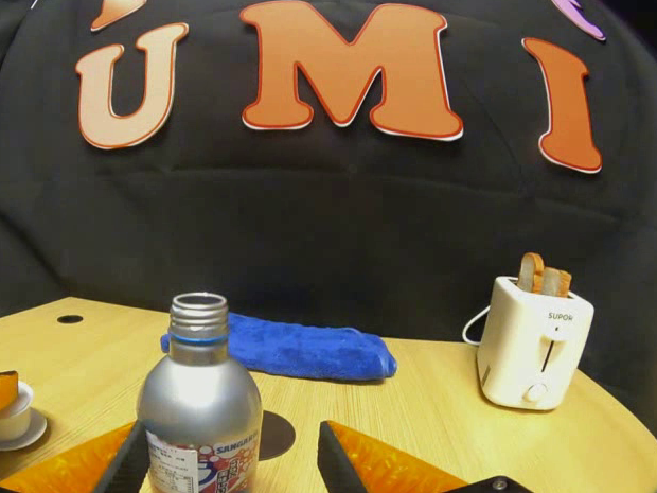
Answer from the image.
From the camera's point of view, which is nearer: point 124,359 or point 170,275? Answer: point 124,359
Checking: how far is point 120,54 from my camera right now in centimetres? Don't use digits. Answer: forty-eight centimetres
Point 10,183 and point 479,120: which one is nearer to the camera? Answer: point 479,120
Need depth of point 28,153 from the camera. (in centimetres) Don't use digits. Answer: fifty-three centimetres
